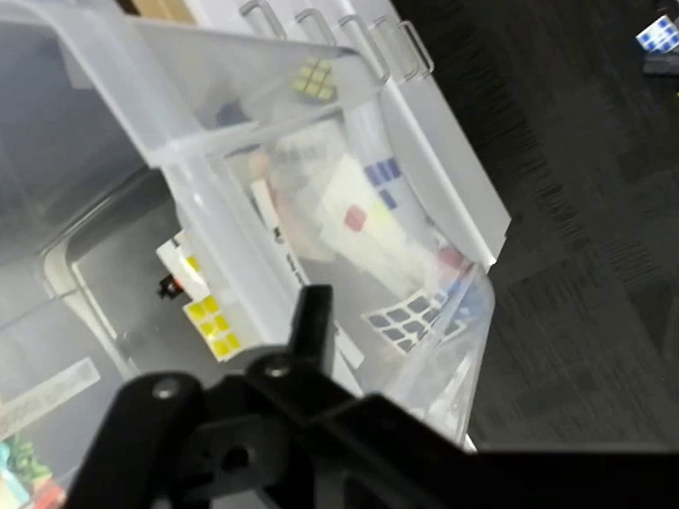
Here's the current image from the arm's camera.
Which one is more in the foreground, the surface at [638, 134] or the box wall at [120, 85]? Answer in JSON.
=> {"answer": "box wall at [120, 85]"}
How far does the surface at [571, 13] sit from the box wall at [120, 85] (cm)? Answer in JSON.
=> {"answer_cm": 124.8}
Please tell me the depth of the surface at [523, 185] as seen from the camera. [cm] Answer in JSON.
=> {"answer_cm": 137.5}
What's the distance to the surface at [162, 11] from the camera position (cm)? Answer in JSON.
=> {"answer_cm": 55.1}
